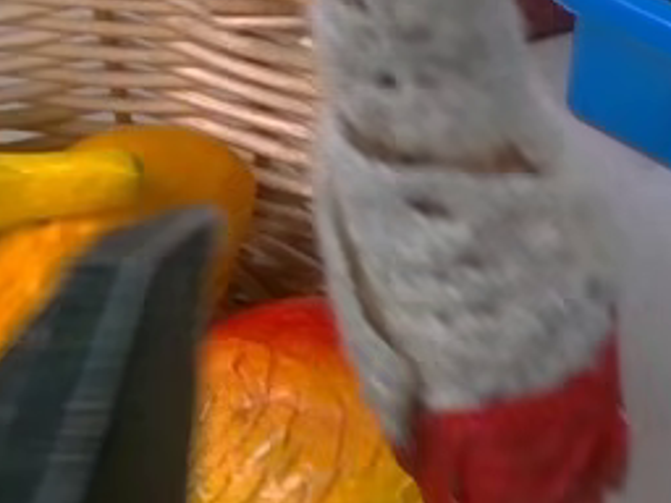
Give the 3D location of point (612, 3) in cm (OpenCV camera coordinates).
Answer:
(7.7, -6.9, 27.9)

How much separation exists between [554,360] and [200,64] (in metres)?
0.167

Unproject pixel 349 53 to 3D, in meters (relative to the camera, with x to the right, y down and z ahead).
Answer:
(0.001, -0.012, 0.060)

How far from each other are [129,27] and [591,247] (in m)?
0.171

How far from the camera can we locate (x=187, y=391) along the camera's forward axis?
0.295 feet

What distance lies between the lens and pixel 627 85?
0.985 ft

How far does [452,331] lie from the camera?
0.085 metres

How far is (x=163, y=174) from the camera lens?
8.61 inches

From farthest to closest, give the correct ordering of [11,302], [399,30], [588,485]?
[11,302] > [588,485] > [399,30]

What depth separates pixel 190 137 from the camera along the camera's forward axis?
0.229 m

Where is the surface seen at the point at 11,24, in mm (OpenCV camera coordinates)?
(-72, -50, 229)

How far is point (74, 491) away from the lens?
0.212ft

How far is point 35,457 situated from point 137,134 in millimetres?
167

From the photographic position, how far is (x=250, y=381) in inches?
6.95

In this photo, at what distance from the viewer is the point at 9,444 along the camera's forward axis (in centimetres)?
6.8

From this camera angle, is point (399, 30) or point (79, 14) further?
point (79, 14)

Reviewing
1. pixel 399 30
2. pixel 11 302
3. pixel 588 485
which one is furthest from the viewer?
pixel 11 302

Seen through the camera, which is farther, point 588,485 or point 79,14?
point 79,14

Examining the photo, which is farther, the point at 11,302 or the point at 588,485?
the point at 11,302

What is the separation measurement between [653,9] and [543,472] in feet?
0.696

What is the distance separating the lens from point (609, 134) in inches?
12.55

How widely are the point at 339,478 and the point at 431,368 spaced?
82 millimetres

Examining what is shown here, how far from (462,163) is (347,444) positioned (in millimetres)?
109
